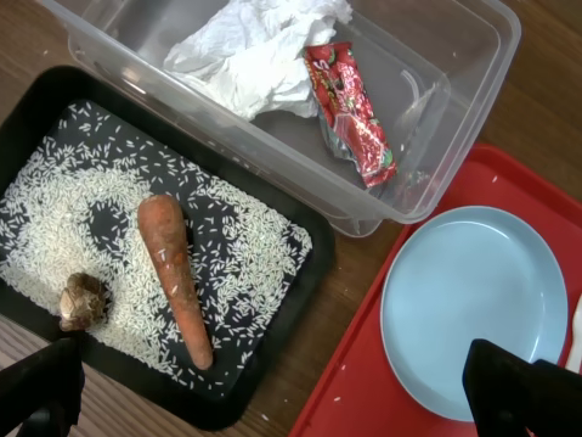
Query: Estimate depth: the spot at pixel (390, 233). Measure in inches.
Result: 14.6 inches.
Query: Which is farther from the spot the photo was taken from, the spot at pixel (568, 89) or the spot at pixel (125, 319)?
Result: The spot at pixel (568, 89).
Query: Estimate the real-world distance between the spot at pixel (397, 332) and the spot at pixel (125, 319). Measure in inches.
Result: 9.3 inches.
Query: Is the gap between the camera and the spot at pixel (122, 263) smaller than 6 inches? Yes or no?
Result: No.
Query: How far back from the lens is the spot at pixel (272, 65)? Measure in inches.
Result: 13.2 inches.
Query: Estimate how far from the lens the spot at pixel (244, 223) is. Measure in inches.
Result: 13.7 inches.
